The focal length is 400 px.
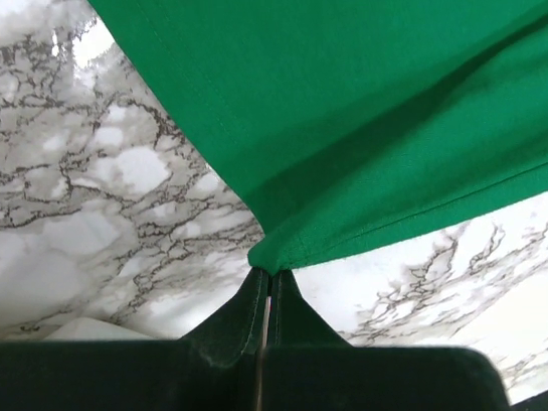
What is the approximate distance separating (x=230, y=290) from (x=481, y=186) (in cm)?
13.8

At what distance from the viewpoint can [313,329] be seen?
0.269ft

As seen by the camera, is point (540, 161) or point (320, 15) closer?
point (320, 15)

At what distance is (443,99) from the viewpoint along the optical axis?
0.543 feet

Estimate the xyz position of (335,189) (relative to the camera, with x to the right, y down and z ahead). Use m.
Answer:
(0.028, -0.007, 0.176)

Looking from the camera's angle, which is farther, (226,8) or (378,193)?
(378,193)

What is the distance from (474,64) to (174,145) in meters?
0.129

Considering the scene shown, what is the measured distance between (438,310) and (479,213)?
0.084 meters

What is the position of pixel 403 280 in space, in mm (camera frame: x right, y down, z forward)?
(77, 44, 228)

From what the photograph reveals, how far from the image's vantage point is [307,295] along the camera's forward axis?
22.6cm

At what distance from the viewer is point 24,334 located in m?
0.217

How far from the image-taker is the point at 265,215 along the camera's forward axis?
18.7 cm

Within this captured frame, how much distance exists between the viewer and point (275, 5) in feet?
0.465

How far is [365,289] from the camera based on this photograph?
0.749ft

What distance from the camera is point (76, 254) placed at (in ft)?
0.631

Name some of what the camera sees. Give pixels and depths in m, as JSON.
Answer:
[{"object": "cloth", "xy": [369, 107], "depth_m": 0.166}]

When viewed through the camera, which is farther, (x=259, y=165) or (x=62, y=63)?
(x=259, y=165)

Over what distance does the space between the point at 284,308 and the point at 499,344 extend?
0.837 feet
